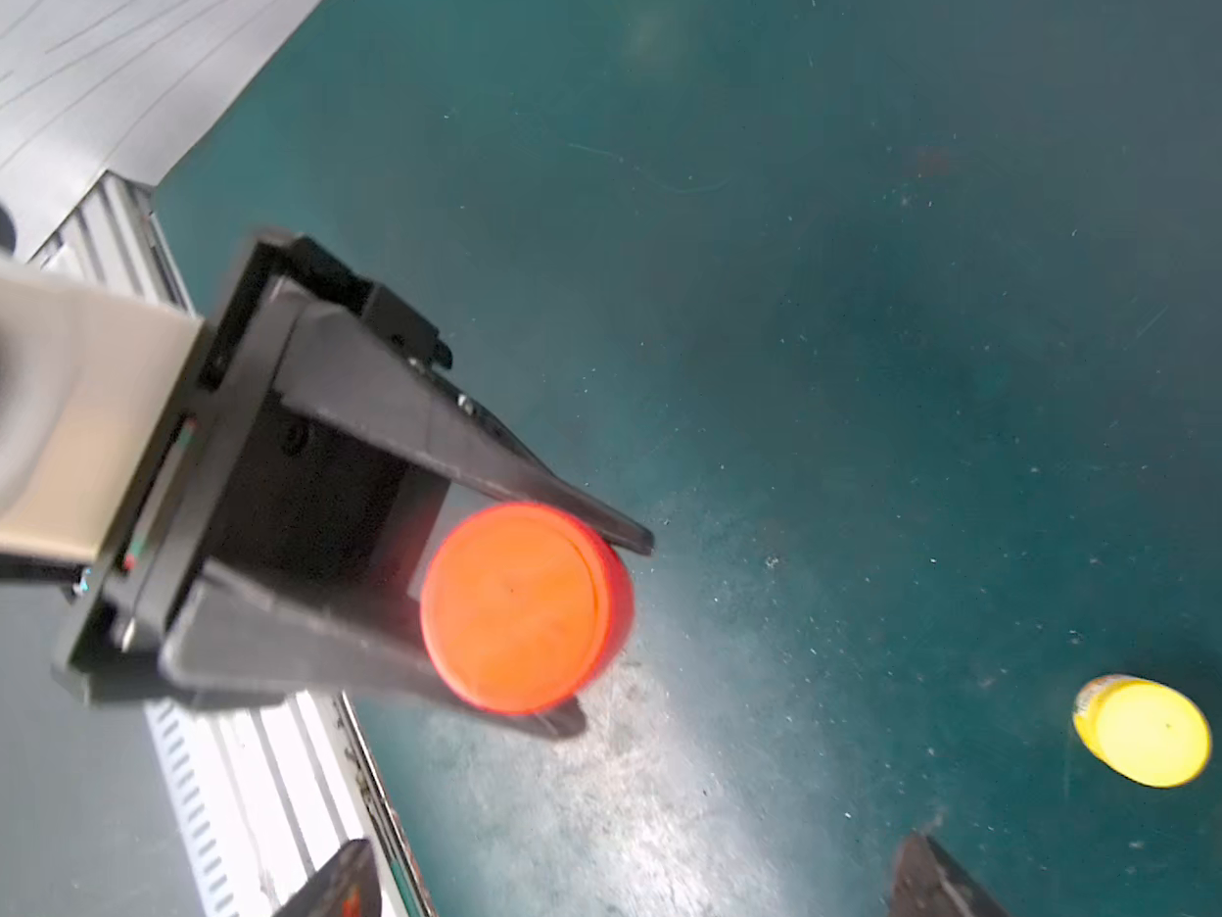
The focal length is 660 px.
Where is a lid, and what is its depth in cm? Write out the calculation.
Pixel: (529, 585)
Edges: (446, 681), (595, 532)
Apparent size = √((595 − 446)² + (681 − 532)²) = 211 px
Real size ≈ 3.4 cm
Depth = focal length × real size / apparent size = 660 × 3.4 / 211 = 10.6 cm
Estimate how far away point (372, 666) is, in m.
0.13
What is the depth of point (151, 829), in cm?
44.5
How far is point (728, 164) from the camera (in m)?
0.37
